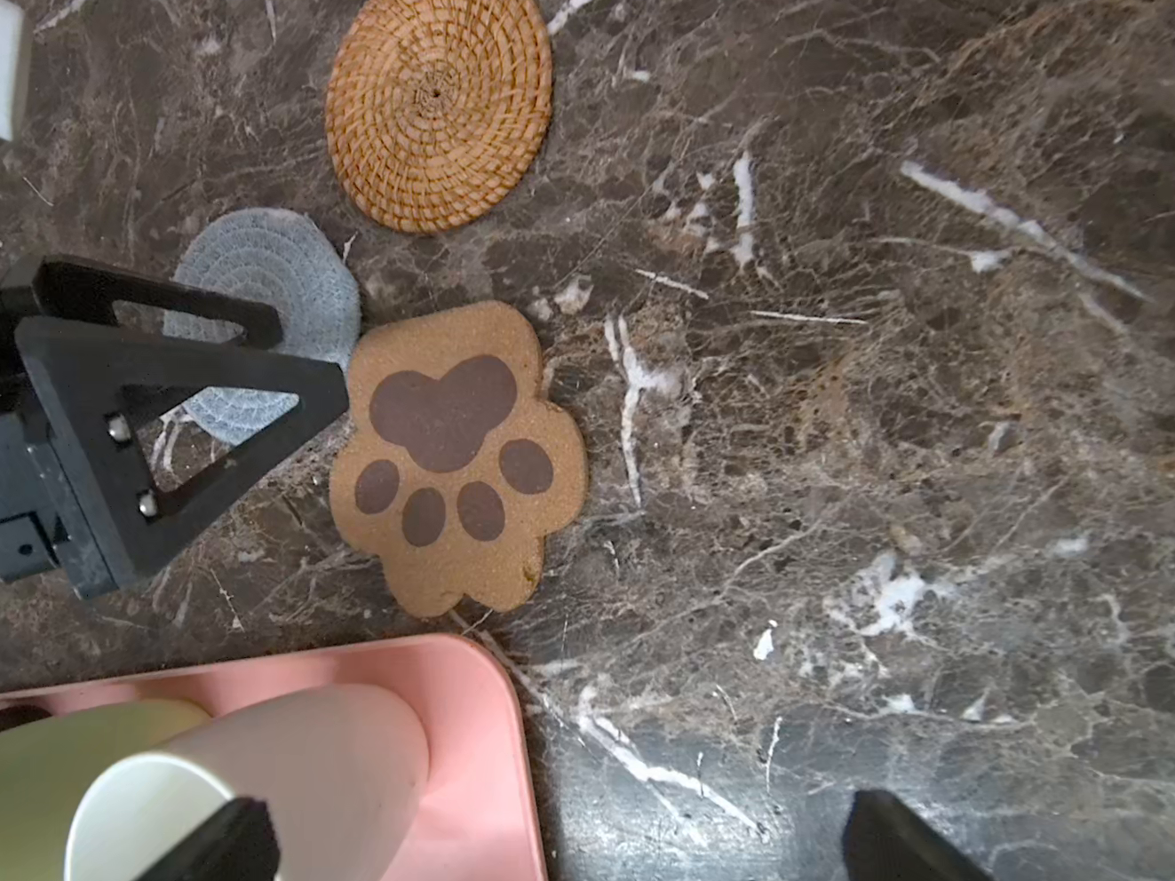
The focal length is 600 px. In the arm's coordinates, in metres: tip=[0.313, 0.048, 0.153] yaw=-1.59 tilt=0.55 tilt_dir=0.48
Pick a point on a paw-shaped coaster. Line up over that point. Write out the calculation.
Paw-shaped coaster: at (457, 474)
Spot straight below the gripper: (666, 634)
Gap right in the picture ≈ -0.086 m
Gap up in the picture ≈ 0.058 m
Picture right, in the arm's axes = (cos(yaw), sin(yaw)) = (cos(-1.59), sin(-1.59)) = (-0.019, -1.000)
Picture up, in the arm's axes = (-sin(yaw), cos(yaw)) = (1.000, -0.019)
Move = gap right × picture right + gap up × picture up = -0.086 × (-0.019, -1.000) + 0.058 × (1.000, -0.019) = (0.060, 0.085) m
New position = tip + move = (0.313, 0.048) + (0.060, 0.085) = (0.373, 0.133) m
Distance to move = √(0.060² + 0.085²) = 0.104 m
Lined up to begin with (within 0.02 m)? 0.104 ≥ 0.02, so no
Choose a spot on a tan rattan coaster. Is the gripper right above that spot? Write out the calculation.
Tan rattan coaster: at (440, 75)
Spot straight below the gripper: (666, 634)
Gap right in the picture ≈ -0.095 m
Gap up in the picture ≈ 0.216 m
Picture right, in the arm's axes = (cos(yaw), sin(yaw)) = (cos(-1.59), sin(-1.59)) = (-0.019, -1.000)
Picture up, in the arm's axes = (-sin(yaw), cos(yaw)) = (1.000, -0.019)
Move = gap right × picture right + gap up × picture up = -0.095 × (-0.019, -1.000) + 0.216 × (1.000, -0.019) = (0.218, 0.091) m
New position = tip + move = (0.313, 0.048) + (0.218, 0.091) = (0.531, 0.139) m
Distance to move = √(0.218² + 0.091²) = 0.236 m
Lined up (within 0.02 m)? 0.236 ≥ 0.02, so no
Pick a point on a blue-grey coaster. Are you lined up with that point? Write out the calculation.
Blue-grey coaster: at (262, 256)
Spot straight below the gripper: (666, 634)
Gap right in the picture ≈ -0.186 m
Gap up in the picture ≈ 0.153 m
Picture right, in the arm's axes = (cos(yaw), sin(yaw)) = (cos(-1.59), sin(-1.59)) = (-0.019, -1.000)
Picture up, in the arm's axes = (-sin(yaw), cos(yaw)) = (1.000, -0.019)
Move = gap right × picture right + gap up × picture up = -0.186 × (-0.019, -1.000) + 0.153 × (1.000, -0.019) = (0.157, 0.183) m
New position = tip + move = (0.313, 0.048) + (0.157, 0.183) = (0.470, 0.231) m
Distance to move = √(0.157² + 0.183²) = 0.241 m
Lined up (within 0.02 m)? 0.241 ≥ 0.02, so no
